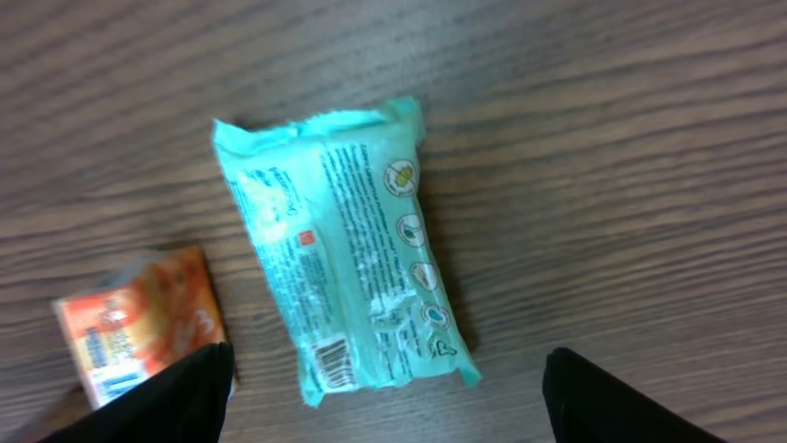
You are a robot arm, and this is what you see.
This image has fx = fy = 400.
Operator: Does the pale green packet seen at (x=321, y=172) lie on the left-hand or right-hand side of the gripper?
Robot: Should be left.
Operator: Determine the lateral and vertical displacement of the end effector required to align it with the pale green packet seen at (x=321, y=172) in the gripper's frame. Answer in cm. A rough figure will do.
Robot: Shift 2 cm to the left and 3 cm up.
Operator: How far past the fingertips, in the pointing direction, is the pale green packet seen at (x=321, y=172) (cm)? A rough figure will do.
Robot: 6 cm from the fingertips.
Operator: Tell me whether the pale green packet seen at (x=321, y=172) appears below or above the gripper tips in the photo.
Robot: The pale green packet seen at (x=321, y=172) appears above the gripper tips in the photo.
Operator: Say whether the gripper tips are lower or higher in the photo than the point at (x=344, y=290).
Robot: In the photo, the gripper tips appear lower than the point at (x=344, y=290).
